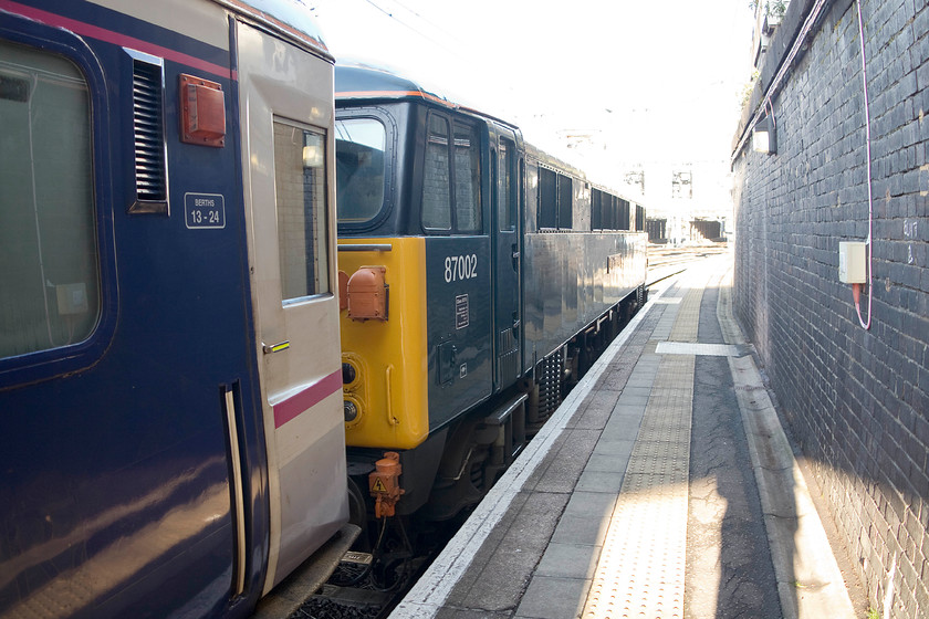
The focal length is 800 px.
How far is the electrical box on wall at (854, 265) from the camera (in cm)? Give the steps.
Opposite edges: (852, 240), (852, 284)
Real span: about 23.3 cm
Span in pixels = 284 - 240 = 44 px
Depth = focal length * real span / span in pixels = 800 * 23.3 / 44 = 423.6 cm
